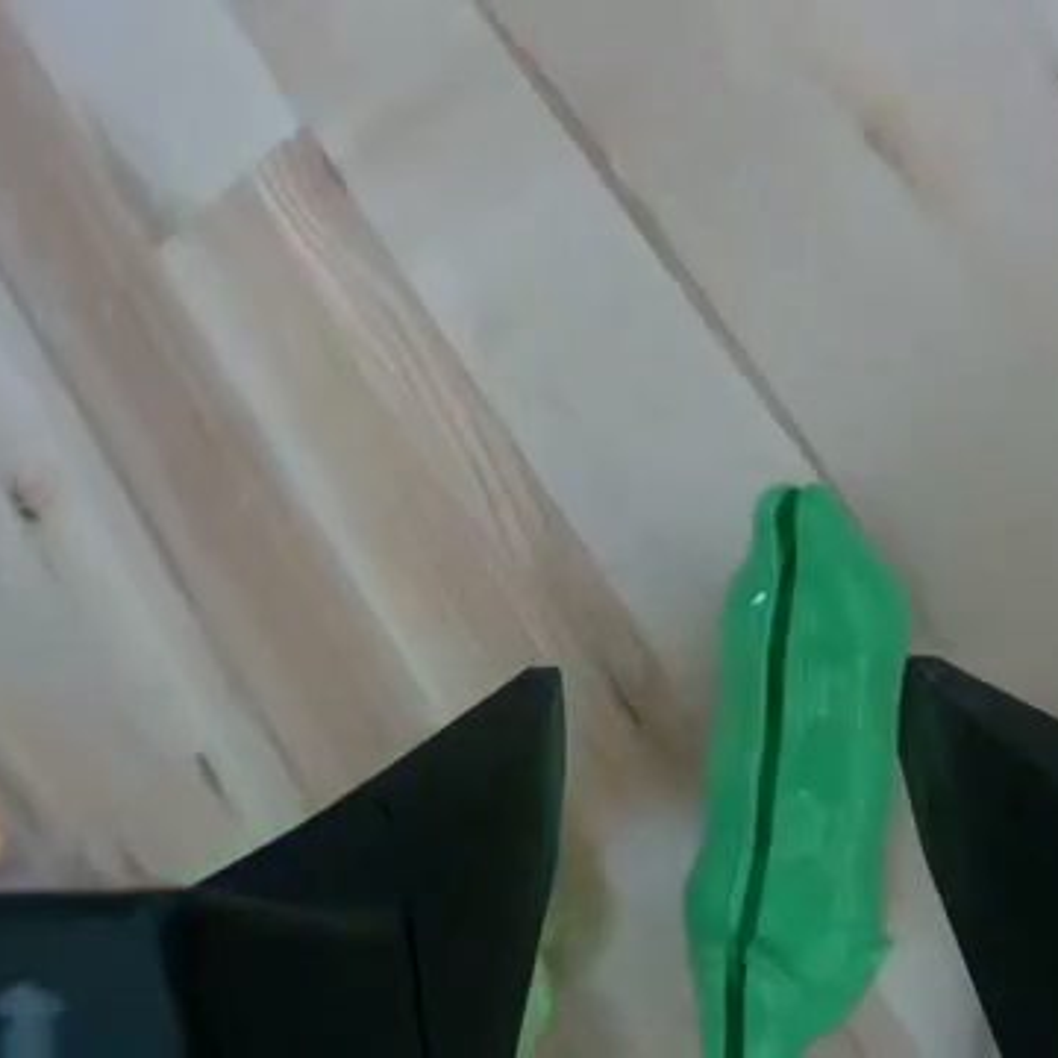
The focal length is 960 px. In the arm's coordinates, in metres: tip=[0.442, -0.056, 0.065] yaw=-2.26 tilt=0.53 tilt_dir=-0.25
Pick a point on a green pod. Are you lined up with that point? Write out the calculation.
Green pod: pixel (792, 771)
Where the gripper would land: (766, 693)
Gap right in the image ≈ 0.003 m
Gap up in the image ≈ -0.012 m
Image right, in the arm's axes = (cos(yaw), sin(yaw)) = (cos(-2.26), sin(-2.26)) = (-0.636, -0.772)
Image up, in the arm's axes = (-sin(yaw), cos(yaw)) = (0.772, -0.636)
Move = gap right · image right + gap up · image up = 0.003 · (-0.636, -0.772) + (-0.012) · (0.772, -0.636) = (-0.011, 0.005) m
Goal = tip + move = (0.442, -0.056) + (-0.011, 0.005) = (0.431, -0.051) m
Length of the move = √((-0.011)² + 0.005²) = 0.012 m
Lined up (within 0.02 m)? 0.012 < 0.02, so yes
